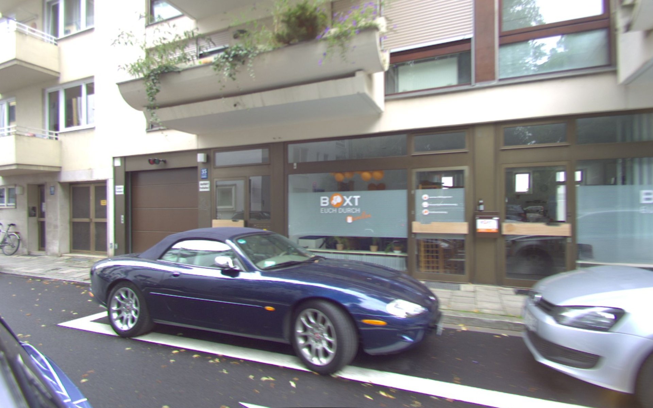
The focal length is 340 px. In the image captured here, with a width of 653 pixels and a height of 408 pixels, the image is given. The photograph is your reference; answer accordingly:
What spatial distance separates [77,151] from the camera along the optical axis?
10312mm

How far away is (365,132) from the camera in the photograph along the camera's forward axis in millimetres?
6702

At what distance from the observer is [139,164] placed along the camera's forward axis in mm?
9321

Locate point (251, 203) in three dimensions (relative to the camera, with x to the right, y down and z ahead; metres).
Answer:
(-2.03, 0.00, 9.79)

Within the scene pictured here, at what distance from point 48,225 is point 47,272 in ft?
9.74

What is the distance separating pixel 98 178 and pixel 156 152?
98.7 inches

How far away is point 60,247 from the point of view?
10665mm

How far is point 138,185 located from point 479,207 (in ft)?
28.8

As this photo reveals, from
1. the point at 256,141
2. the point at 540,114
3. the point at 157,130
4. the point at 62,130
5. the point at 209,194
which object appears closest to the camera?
the point at 540,114

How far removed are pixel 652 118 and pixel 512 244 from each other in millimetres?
2736

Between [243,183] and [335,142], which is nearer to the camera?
[335,142]

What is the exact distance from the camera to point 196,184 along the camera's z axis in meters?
8.76

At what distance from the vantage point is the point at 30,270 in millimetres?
9090

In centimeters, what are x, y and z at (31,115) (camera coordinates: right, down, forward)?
(-961, -282, 1126)

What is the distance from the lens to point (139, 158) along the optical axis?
929 cm

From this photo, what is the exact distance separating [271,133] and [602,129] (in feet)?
21.7

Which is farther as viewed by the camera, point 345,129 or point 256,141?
point 256,141

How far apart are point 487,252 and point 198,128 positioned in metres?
6.49

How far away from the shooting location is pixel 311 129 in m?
7.18

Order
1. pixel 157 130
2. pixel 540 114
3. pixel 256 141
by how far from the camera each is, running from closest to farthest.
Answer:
pixel 540 114
pixel 256 141
pixel 157 130

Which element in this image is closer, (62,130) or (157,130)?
(157,130)

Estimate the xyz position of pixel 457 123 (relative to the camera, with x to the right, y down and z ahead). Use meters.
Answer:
(2.42, -1.36, 6.02)

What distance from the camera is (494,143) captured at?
585 centimetres
